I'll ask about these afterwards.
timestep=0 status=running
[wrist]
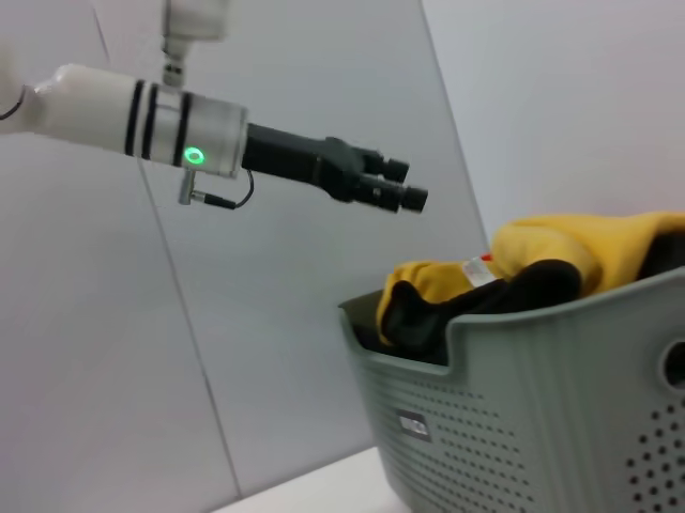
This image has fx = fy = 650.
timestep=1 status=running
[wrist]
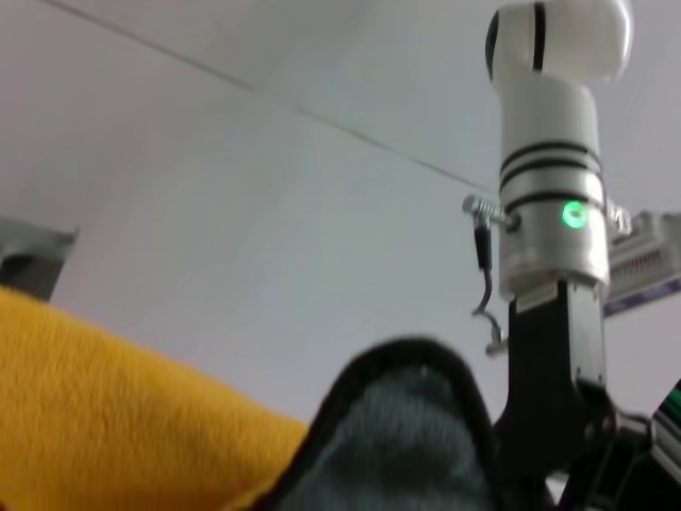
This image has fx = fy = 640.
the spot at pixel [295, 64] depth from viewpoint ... 575 millimetres.
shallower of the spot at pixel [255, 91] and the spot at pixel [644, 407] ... The spot at pixel [255, 91].
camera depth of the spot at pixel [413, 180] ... 652 millimetres.
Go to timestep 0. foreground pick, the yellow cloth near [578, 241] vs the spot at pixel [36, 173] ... The yellow cloth near [578, 241].
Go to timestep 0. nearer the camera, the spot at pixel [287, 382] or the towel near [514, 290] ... The towel near [514, 290].
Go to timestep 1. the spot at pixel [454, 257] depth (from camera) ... 708 millimetres.
